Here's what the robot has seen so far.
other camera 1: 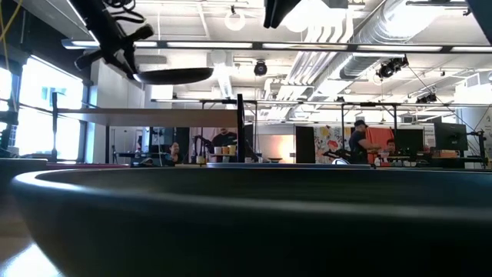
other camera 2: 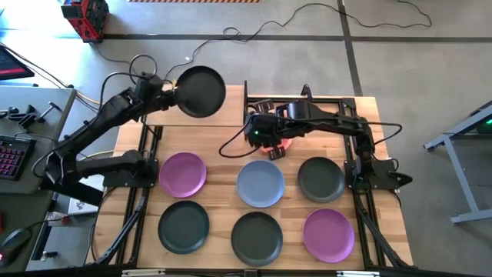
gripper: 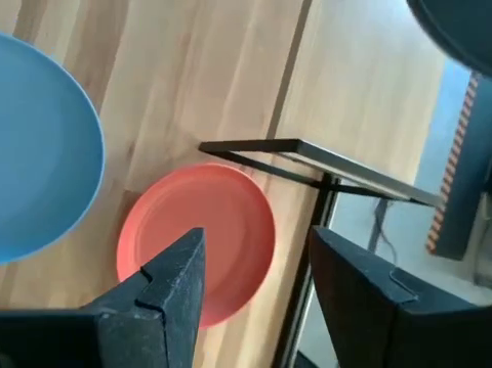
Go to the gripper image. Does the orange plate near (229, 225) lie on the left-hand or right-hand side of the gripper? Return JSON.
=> {"answer": "left"}
